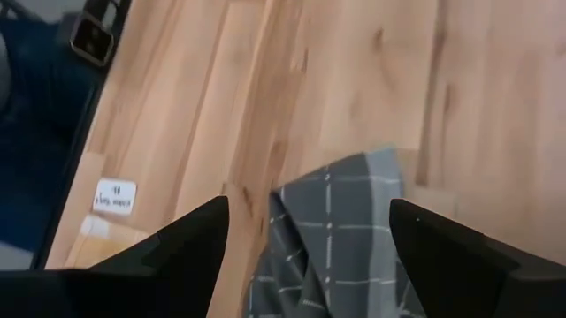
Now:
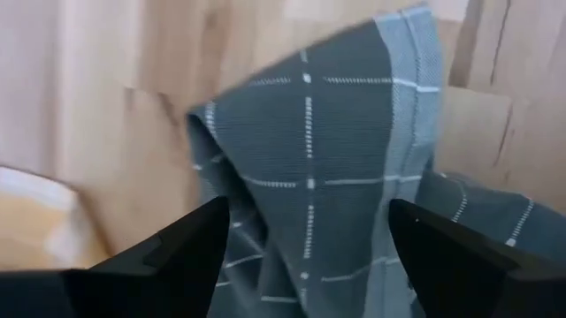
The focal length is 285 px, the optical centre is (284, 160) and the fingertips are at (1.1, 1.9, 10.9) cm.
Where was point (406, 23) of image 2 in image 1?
[380, 153]
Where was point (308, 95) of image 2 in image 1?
[328, 184]
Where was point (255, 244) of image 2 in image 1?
[299, 273]
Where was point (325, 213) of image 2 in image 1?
[339, 244]
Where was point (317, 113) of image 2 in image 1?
[333, 192]
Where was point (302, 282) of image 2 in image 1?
[326, 286]
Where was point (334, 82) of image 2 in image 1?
[341, 178]
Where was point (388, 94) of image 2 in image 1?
[369, 183]
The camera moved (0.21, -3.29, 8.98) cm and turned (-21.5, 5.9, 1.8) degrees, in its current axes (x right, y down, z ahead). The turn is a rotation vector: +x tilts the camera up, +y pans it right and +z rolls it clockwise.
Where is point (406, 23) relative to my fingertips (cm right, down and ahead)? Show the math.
In image 1: (380, 153)
Lens distortion: small
Corrected for the turn = (380, 153) rotated by (21.5, -5.9, -1.8) degrees = (353, 39)
Disparity in x = 353 - 406 = -53 px
Pixels from centre = 353 - 284 = 69 px
Depth = (focal length × move right - pixels from centre × move ahead) / disparity = (285 × 0.21 - 69 × 8.98) / (-53) = (59.85 - 619.62) / (-53) = -559.77 / (-53) = 10.6 cm
Right of the camera = (x - centre x) × depth / focal length = (406 - 284) × 10.6 / 285 = 4.5 cm
Down from the camera = (y - centre y) × depth / focal length = (23 - 160) × 10.6 / 285 = -5.1 cm
From the fingertips = (right, down, depth) - fingertips = (4.5, -5.1, 10.6) - (1.1, 1.9, 10.9) = (3.4, -7.0, -0.3) cm
Would closing now pinch that exact spot? no
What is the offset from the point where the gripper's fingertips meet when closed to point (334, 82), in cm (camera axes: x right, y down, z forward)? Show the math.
In image 1: (341, 178)
Lens distortion: small, but the parallax is too slight for a reliable depth
Depth ≈ 10.1 cm
Right of the camera = (x - centre x) × depth / focal length = (334 - 284) × 10.1 / 285 = 1.8 cm
Down from the camera = (y - centre y) × depth / focal length = (82 - 160) × 10.1 / 285 = -2.8 cm
From the fingertips = (right, down, depth) - fingertips = (1.8, -2.8, 10.1) - (1.1, 1.9, 10.9) = (0.7, -4.7, -0.8) cm
Would closing now pinch that exact spot? no
